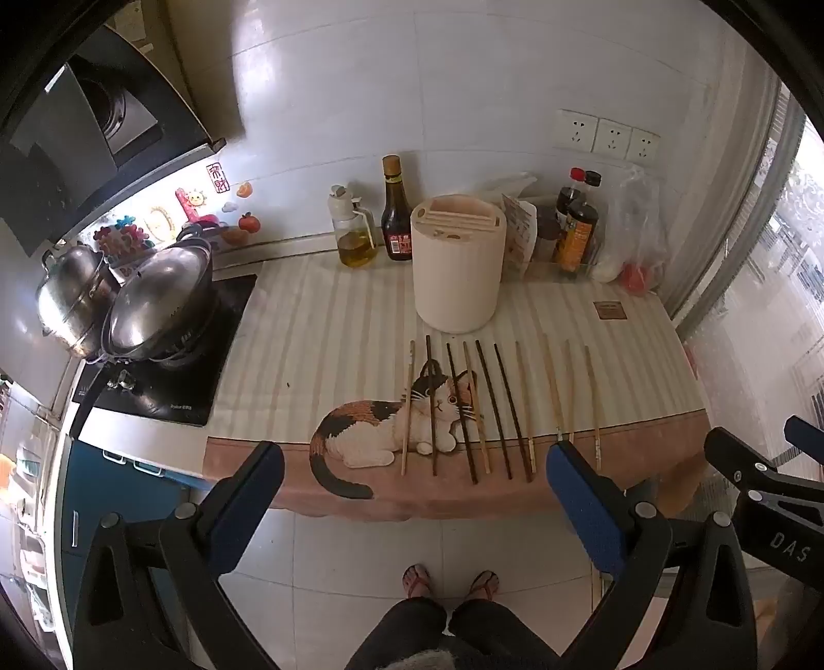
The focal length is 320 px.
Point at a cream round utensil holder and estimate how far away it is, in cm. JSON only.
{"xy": [457, 268], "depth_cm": 45.7}
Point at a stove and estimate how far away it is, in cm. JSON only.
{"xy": [170, 382], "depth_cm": 56.4}
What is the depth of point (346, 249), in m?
0.668
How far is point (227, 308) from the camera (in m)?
0.673
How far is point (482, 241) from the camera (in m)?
0.423
